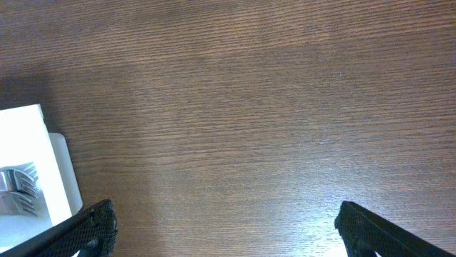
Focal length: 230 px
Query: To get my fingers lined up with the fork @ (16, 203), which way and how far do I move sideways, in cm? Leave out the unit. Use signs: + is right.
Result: -21.3
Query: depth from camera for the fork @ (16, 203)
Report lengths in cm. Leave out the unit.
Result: 23.2
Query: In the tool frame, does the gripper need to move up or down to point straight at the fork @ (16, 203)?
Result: down
